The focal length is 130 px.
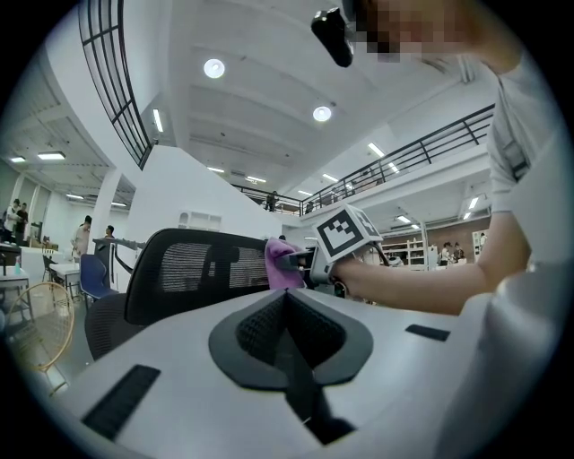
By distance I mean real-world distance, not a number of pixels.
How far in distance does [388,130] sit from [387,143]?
2.433ft

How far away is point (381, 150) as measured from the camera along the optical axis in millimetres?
4541

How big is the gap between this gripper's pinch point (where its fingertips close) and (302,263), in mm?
122

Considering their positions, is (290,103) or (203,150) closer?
(290,103)

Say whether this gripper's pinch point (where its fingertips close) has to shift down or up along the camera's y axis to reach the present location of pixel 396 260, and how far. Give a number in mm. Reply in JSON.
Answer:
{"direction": "down", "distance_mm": 782}

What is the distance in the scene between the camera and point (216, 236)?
255 millimetres

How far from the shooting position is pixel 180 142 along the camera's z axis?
13.132 ft

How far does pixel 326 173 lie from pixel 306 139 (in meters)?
2.139

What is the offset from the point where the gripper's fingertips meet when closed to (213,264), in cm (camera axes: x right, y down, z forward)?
(-14.3, 2.0, 12.0)

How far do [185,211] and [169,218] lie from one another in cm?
37.1

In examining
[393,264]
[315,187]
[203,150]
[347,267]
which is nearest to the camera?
[347,267]

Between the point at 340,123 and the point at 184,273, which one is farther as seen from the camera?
the point at 340,123

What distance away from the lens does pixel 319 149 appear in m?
5.161

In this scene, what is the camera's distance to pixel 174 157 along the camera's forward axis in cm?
259.4

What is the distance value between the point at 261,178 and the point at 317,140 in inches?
156.37

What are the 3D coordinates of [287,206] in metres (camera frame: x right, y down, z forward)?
(0.105, -0.863, 6.389)

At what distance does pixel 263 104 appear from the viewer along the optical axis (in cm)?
374.8

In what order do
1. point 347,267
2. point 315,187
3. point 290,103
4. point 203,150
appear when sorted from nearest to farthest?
point 347,267 < point 290,103 < point 203,150 < point 315,187

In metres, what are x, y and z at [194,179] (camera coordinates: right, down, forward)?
(-2.160, -1.068, 2.768)

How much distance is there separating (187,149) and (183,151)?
335.0 cm

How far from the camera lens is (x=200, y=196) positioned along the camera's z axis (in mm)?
2775

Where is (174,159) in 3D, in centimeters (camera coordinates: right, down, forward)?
(-273.9, -162.5, 258.8)

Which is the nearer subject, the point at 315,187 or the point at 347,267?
the point at 347,267

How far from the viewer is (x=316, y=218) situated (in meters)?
5.040

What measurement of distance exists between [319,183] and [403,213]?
4.772 meters

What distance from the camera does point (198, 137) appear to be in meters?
4.788

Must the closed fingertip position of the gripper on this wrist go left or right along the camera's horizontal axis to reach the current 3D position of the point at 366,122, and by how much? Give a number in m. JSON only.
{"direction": "right", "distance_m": 2.622}
